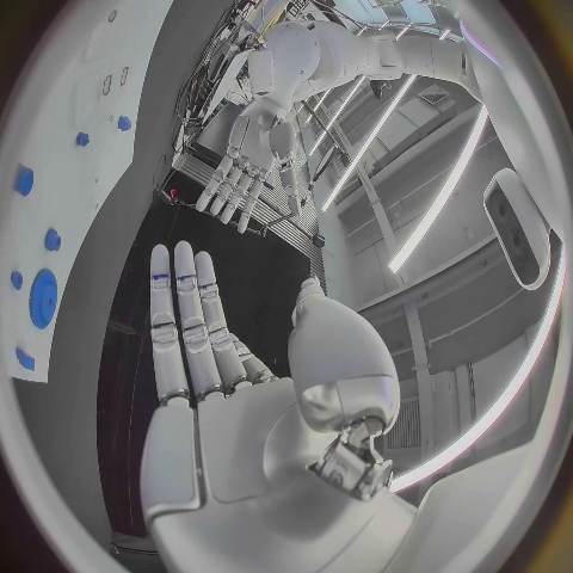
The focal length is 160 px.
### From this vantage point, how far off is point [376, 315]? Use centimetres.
202.8

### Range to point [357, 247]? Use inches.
114.5

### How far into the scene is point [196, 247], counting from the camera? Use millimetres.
884

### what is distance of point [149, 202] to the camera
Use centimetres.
49.1

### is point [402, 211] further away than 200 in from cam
no

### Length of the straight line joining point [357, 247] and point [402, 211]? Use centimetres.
103.4

